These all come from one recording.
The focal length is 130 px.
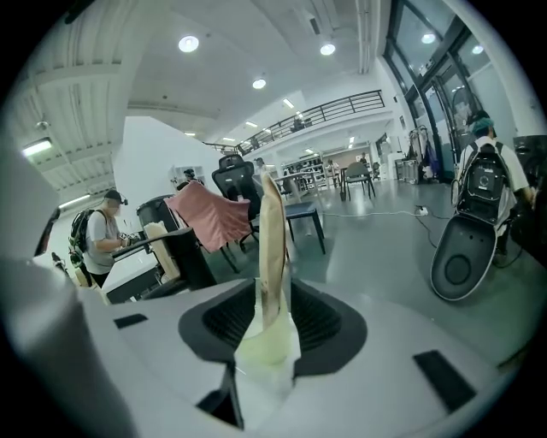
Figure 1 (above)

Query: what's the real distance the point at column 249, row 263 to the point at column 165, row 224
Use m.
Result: 1.59
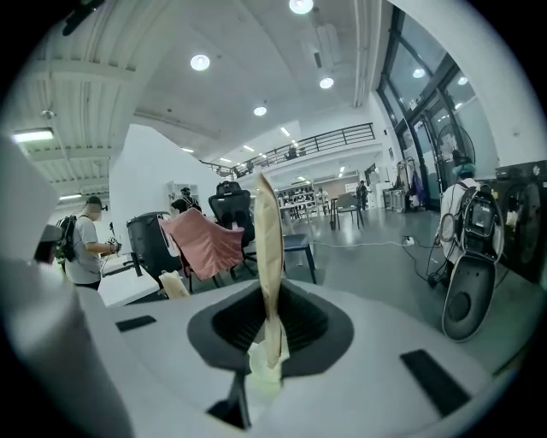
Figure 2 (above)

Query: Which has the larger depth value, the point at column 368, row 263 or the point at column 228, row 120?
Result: point at column 228, row 120
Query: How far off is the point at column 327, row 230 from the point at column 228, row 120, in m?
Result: 6.63
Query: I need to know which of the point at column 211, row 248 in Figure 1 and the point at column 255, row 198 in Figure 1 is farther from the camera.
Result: point at column 255, row 198 in Figure 1
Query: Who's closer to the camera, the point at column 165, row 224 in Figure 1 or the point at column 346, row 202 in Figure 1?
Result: point at column 165, row 224 in Figure 1
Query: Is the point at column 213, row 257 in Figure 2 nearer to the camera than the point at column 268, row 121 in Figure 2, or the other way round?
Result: point at column 213, row 257 in Figure 2
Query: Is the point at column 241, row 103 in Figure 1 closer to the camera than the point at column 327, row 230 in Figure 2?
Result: No.
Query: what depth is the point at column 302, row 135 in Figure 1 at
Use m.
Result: 4.89
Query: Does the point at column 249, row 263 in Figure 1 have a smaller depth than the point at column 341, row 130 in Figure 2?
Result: Yes.
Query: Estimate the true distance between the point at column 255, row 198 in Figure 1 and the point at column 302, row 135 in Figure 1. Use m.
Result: 4.83
